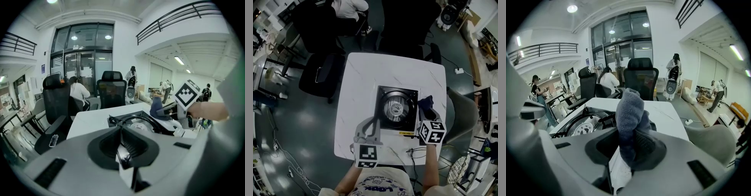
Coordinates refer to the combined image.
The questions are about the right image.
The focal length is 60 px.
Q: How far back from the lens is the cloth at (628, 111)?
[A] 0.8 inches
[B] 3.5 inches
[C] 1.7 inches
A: B
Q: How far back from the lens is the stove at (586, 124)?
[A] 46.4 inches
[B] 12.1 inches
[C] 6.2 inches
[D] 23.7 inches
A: C
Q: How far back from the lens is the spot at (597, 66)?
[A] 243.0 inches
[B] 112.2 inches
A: B
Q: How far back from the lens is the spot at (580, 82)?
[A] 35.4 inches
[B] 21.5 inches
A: A
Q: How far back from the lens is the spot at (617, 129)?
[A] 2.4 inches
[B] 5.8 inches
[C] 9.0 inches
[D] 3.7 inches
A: D
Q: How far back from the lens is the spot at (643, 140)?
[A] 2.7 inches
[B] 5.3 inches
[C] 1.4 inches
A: A
